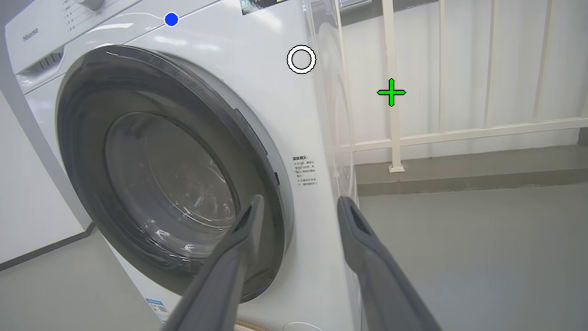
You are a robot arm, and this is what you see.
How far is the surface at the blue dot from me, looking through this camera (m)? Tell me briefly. That's 0.283m.
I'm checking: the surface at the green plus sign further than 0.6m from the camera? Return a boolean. True
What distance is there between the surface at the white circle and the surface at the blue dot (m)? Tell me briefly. About 0.179m, straight-line.
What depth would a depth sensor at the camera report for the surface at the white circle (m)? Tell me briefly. Depth: 0.259m.
